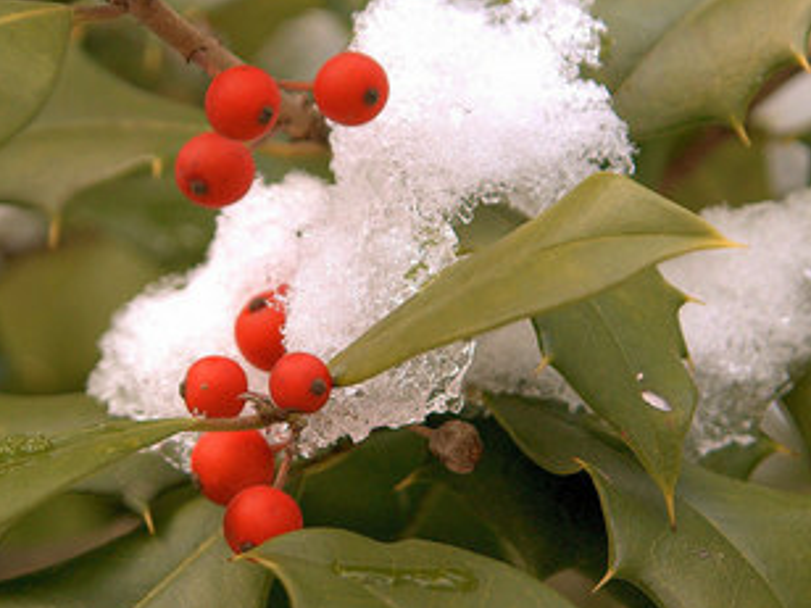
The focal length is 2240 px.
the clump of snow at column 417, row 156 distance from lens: 0.224 meters.
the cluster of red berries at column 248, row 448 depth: 0.215 meters.
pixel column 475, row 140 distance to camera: 0.225 meters.
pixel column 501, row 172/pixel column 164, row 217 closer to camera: Pixel column 501, row 172.
